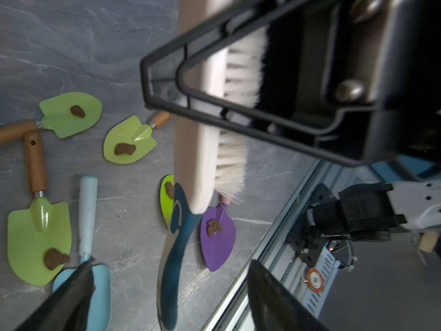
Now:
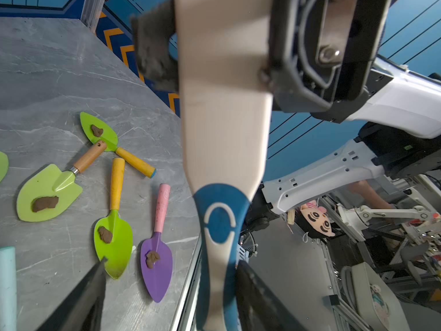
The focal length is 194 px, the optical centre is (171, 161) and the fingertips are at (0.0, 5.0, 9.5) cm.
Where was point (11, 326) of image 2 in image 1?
[88, 238]
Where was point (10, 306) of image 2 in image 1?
[89, 223]
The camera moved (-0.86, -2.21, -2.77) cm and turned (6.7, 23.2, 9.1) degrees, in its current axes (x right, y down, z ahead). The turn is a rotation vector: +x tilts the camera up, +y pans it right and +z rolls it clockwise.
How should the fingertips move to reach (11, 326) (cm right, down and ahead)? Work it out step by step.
In image 1: (88, 238)
Lens distortion: small
With the camera's turn undone = (88, 238) rotated by (-6.7, -23.2, -9.1) degrees = (-21, 322)
Shift in x = -21 - 11 = -32 px
Pixels from centre = -21 - 171 = -192 px
Depth = (focal length × move right - pixels from centre × move ahead) / shift = (194 × (-0.86) - (-192) × (-2.77)) / (-32) = (-166.84 - 531.84) / (-32) = -698.68 / (-32) = 21.8 cm
Right of the camera ≈ -18.1 cm
Down from the camera ≈ 17.5 cm
From the fingertips = (right, down, depth) - fingertips = (-18.1, 17.5, 21.8) - (0.0, 5.0, 9.5) = (-18.1, 12.5, 12.3) cm
Is that point where the fingertips would close? no
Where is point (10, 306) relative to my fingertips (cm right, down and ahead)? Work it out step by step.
In image 1: (89, 223)
Lens distortion: small
With the camera's turn undone = (89, 223) rotated by (-6.7, -23.2, -9.1) degrees = (-21, 300)
Shift in x = -21 - 10 = -31 px
Pixels from centre = -21 - 171 = -192 px
Depth = (focal length × move right - pixels from centre × move ahead) / shift = (194 × (-0.86) - (-192) × (-2.77)) / (-31) = (-166.84 - 531.84) / (-31) = -698.68 / (-31) = 22.5 cm
Right of the camera ≈ -18.7 cm
Down from the camera ≈ 15.8 cm
From the fingertips = (right, down, depth) - fingertips = (-18.7, 15.8, 22.5) - (0.0, 5.0, 9.5) = (-18.7, 10.8, 13.0) cm
Is that point where the fingertips would close? no
